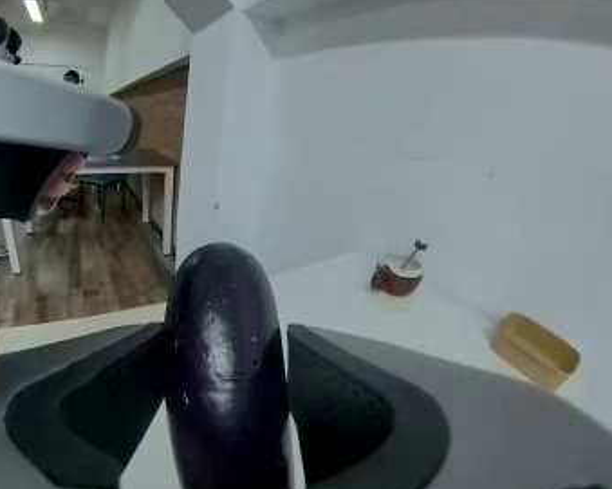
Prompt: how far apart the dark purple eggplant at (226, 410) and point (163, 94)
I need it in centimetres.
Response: 252.1 cm

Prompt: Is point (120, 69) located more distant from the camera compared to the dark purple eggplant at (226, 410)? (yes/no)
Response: yes

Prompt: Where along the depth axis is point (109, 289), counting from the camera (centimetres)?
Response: 145.3 cm

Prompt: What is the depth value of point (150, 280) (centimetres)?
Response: 167.3 cm

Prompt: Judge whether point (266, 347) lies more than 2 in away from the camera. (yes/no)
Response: yes

